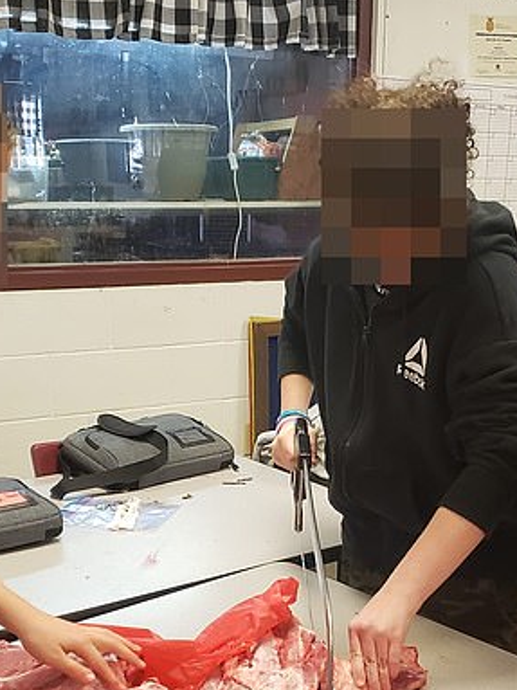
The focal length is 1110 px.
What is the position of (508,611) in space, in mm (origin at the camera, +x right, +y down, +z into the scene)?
(449, 477, 1936)

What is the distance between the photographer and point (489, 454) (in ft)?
5.52

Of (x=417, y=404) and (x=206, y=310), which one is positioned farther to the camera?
(x=206, y=310)

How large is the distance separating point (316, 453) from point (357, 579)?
0.30m

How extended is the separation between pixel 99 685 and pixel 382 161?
2.84 ft

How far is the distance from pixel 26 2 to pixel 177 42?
0.52 m

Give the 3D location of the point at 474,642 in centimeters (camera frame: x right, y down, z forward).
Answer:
(37, 50, 183)

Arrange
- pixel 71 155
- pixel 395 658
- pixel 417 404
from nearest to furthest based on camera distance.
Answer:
pixel 395 658, pixel 417 404, pixel 71 155

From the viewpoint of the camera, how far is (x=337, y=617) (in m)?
1.94

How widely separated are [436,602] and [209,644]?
1.62 ft

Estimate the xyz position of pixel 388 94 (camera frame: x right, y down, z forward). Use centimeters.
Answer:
(20, -38, 173)

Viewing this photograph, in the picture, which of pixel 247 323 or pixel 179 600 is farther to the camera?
pixel 247 323

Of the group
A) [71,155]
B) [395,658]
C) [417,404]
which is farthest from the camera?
[71,155]

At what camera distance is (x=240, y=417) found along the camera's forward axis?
165 inches

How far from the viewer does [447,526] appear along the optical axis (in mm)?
1648

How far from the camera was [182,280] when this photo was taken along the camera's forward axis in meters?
4.01

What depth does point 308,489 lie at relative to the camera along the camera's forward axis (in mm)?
2096

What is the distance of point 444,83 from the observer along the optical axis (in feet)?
5.89

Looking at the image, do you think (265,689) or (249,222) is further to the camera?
(249,222)

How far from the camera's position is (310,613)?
1945 mm

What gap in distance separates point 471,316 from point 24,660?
87cm

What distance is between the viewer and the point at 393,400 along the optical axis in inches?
73.5

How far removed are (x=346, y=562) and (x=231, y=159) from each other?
92.1 inches
